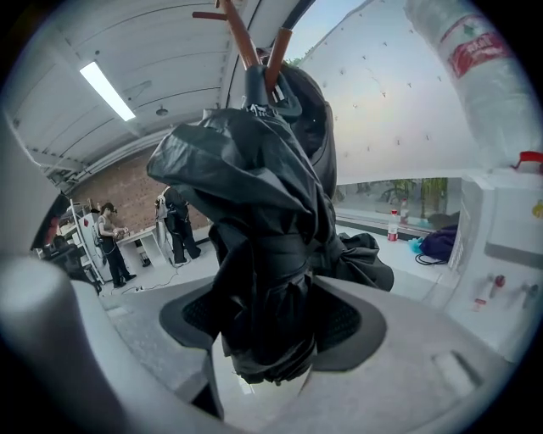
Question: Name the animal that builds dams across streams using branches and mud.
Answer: The beaver builds dams across streams using branches and mud.

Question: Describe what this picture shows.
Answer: A wide-angle view of a bright indoor room shows a bundle of black fabric with an orange-brown handle in front of the gripper, with people standing in the background on the left and bottles on the right.

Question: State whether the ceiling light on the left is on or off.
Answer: The ceiling light is on.

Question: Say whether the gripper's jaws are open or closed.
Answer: Open, with jaws apart

Question: Is the point at [339, 203] or is the spot seen at [264, 255] the farther one from the camera?
Answer: point at [339, 203]

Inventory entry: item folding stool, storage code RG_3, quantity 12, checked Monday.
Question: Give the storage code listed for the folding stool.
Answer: The storage code is RG_3.

